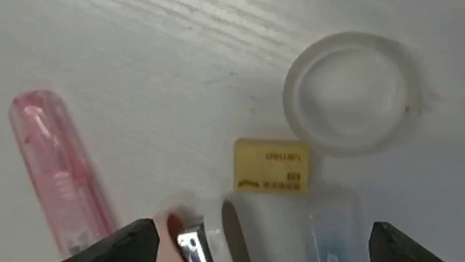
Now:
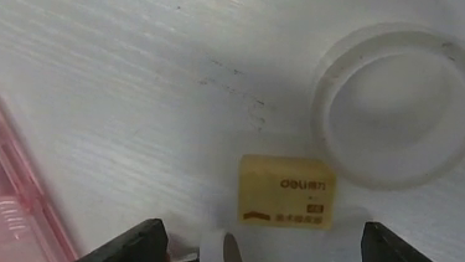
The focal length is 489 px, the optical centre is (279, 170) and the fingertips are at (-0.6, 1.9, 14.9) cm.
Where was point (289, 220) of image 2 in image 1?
[274, 186]
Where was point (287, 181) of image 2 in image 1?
[270, 154]
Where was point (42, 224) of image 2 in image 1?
[87, 194]
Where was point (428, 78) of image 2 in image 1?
[370, 69]
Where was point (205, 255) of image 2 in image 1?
[208, 219]
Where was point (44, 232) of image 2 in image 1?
[88, 201]
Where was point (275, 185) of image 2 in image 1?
[262, 158]
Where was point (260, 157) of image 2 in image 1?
[250, 139]
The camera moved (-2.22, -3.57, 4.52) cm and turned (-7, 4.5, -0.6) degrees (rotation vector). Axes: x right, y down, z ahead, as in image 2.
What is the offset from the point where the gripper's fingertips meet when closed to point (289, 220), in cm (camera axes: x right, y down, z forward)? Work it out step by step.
In image 1: (274, 186)
Lens distortion: small
Corrected for the turn = (274, 186) rotated by (7, -4.5, 0.6) degrees = (235, 126)
Disparity in y = 126 - 220 = -94 px
Pixels from centre = 126 - 170 = -44 px
Depth = (focal length * move down - pixels from centre * move ahead) / disparity = (489 * (-3.57) - (-44) * 4.52) / (-94) = (-1745.73 - (-198.88)) / (-94) = -1546.85 / (-94) = 16.5 cm
Right of the camera = (x - centre x) * depth / focal length = (289 - 279) * 16.5 / 489 = 0.3 cm
Down from the camera = (y - centre y) * depth / focal length = (220 - 170) * 16.5 / 489 = 1.7 cm
Offset = (right, down, depth) - fingertips = (0.3, 1.7, 16.5) - (-0.6, 1.9, 14.9) = (0.9, -0.2, 1.6) cm
Would the fingertips close on that exact spot? maybe
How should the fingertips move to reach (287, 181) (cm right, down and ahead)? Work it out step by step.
In image 1: (270, 154)
Lens distortion: small
Corrected for the turn = (270, 154) rotated by (7, -4.5, 0.6) degrees = (232, 93)
Disparity in y = 93 - 181 = -88 px
Pixels from centre = 93 - 170 = -77 px
Depth = (focal length * move down - pixels from centre * move ahead) / disparity = (489 * (-3.57) - (-77) * 4.52) / (-88) = (-1745.73 - (-348.04)) / (-88) = -1397.69 / (-88) = 15.9 cm
Right of the camera = (x - centre x) * depth / focal length = (287 - 279) * 15.9 / 489 = 0.3 cm
Down from the camera = (y - centre y) * depth / focal length = (181 - 170) * 15.9 / 489 = 0.4 cm
Offset = (right, down, depth) - fingertips = (0.3, 0.4, 15.9) - (-0.6, 1.9, 14.9) = (0.9, -1.5, 1.0) cm
Would the fingertips close on that exact spot? no
